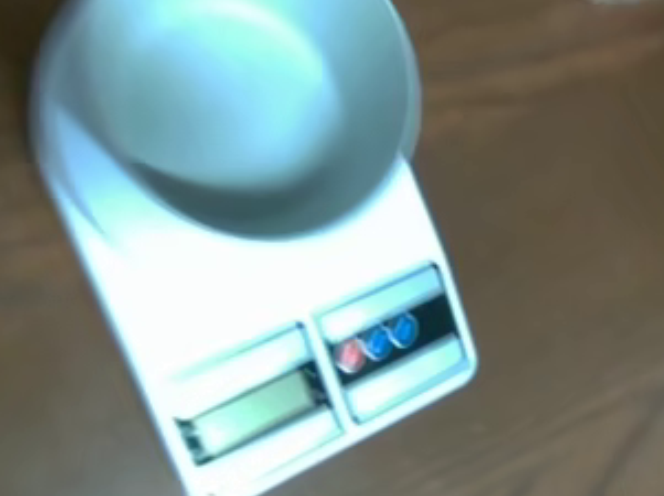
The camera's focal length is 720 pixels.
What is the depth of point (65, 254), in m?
0.299
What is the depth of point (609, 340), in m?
0.405
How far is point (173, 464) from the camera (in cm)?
31.2
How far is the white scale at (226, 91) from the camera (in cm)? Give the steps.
Actual size ≈ 14.0 cm
Edges: (88, 269), (418, 122)
Apparent size = √((418 - 88)² + (269 - 122)²) = 361 px
Depth = focal length · actual size / apparent size = 720 · 14.0 / 361 = 27.9 cm
